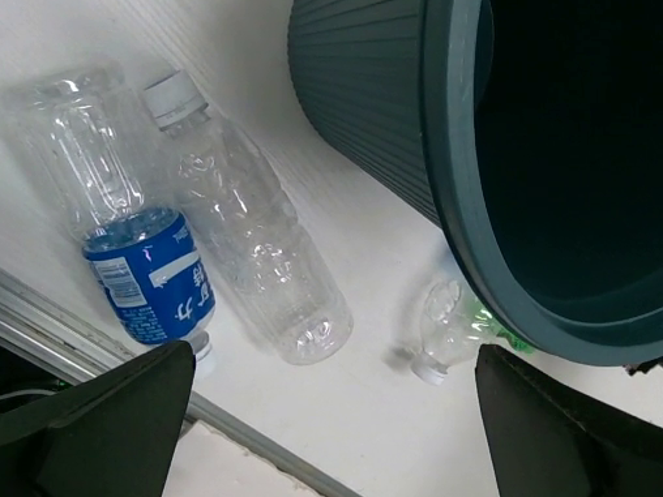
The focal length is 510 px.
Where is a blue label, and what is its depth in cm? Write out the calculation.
Pixel: (153, 278)
Edge pixels: (111, 302), (202, 266)
Span in the image = √((202 − 111)² + (302 − 266)²) = 98 px
Real span ≈ 5.8 cm
Distance from the camera = focal length × real span / span in the image = 510 × 5.8 / 98 = 30.2 cm
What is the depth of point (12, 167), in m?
0.307
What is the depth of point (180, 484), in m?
0.443
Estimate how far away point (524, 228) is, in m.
0.297
